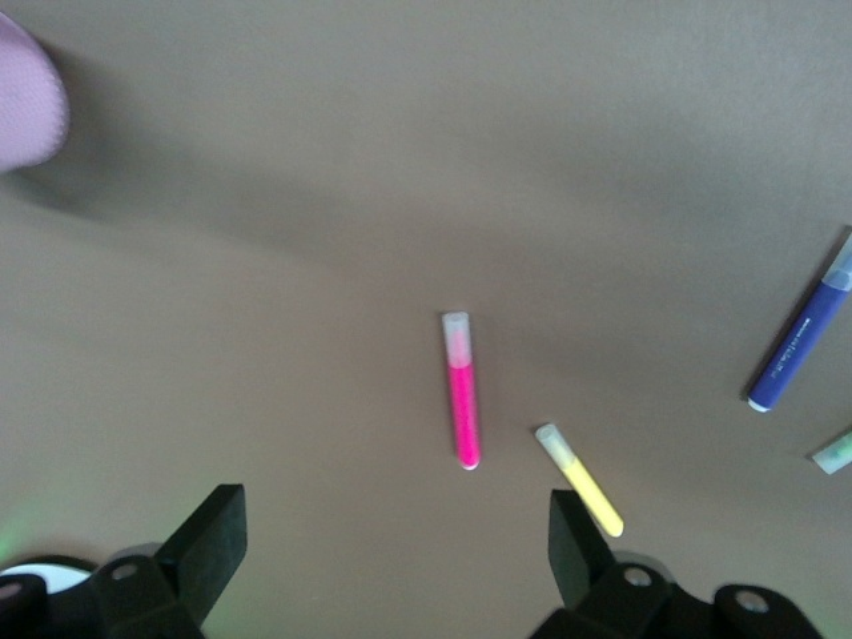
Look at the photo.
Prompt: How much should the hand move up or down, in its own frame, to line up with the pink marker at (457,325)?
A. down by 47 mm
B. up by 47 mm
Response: B. up by 47 mm

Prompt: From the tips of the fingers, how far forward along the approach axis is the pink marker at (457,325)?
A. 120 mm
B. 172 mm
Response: B. 172 mm

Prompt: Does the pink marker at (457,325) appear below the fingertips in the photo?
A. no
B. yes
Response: A. no

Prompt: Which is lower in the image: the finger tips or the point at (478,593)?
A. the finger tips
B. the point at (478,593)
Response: B. the point at (478,593)

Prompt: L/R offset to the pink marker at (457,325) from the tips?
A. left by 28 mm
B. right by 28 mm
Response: B. right by 28 mm

